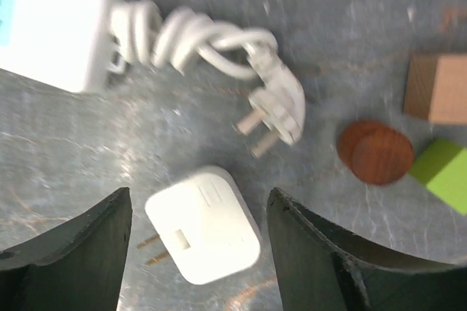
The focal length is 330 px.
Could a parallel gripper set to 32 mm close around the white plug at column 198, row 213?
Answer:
No.
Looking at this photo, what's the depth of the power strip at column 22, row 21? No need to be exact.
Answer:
0.17 m.
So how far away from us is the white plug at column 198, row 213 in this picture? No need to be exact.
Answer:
0.19 m.
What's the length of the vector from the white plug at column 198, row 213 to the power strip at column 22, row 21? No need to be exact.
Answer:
0.14 m.
